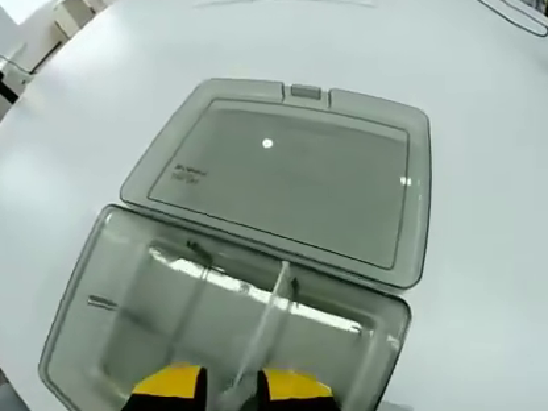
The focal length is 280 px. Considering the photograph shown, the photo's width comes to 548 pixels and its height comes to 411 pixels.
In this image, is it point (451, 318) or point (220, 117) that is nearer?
point (451, 318)

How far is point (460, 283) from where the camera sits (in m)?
0.132

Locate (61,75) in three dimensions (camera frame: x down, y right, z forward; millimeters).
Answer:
(-277, -395, 385)

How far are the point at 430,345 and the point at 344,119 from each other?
0.139 metres

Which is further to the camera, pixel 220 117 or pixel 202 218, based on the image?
pixel 220 117

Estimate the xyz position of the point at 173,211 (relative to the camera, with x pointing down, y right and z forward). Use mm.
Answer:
(2, -53, 141)

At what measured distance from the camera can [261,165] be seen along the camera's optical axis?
15.5cm

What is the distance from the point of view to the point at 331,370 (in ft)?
0.401

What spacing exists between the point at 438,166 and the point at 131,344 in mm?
235

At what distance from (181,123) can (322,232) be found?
0.121 metres

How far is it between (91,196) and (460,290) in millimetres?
284

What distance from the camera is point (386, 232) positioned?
123 millimetres

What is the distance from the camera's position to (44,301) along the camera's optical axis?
16.6 centimetres

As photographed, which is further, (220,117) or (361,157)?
(220,117)

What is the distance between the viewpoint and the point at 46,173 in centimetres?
24.2

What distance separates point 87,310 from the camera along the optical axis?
12.8 centimetres

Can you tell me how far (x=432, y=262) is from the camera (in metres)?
0.141

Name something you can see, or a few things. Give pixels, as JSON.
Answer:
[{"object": "thin clear plastic divider", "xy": [268, 315]}]
